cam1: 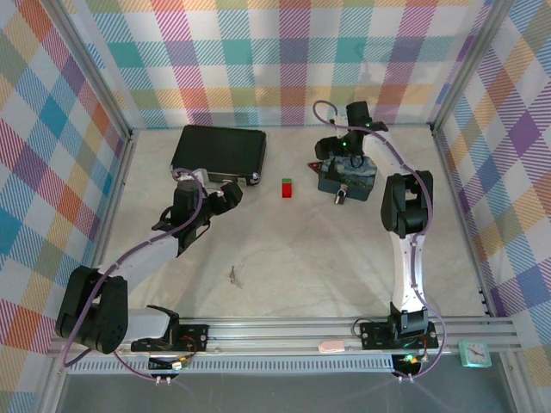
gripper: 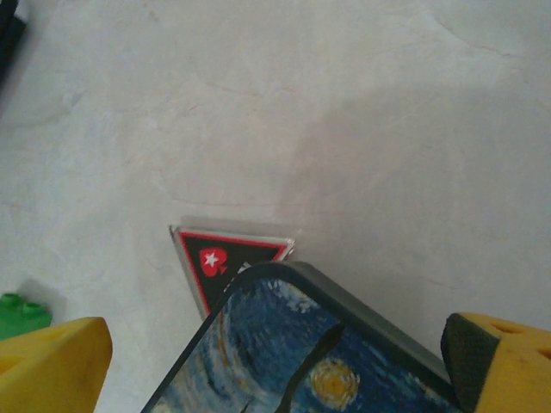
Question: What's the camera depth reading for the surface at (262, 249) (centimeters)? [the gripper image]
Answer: 16.8

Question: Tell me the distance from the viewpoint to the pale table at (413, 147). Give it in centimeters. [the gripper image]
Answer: 16.9

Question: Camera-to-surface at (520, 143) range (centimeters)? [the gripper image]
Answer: 15.9

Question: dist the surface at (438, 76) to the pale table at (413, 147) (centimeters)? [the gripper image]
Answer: 3.9

